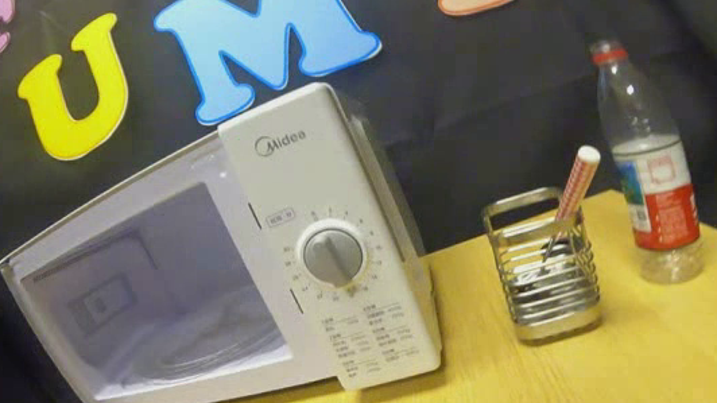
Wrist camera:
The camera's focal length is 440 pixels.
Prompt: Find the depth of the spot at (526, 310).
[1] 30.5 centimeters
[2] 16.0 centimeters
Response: [1] 30.5 centimeters

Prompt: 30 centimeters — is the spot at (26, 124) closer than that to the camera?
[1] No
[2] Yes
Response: [1] No

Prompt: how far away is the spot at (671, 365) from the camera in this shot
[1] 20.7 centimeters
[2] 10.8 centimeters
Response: [1] 20.7 centimeters

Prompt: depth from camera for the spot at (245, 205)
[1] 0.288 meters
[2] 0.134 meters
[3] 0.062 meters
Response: [1] 0.288 meters

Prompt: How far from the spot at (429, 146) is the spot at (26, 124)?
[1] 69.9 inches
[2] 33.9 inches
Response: [2] 33.9 inches

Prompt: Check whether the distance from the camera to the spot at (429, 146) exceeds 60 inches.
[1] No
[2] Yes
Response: [1] No

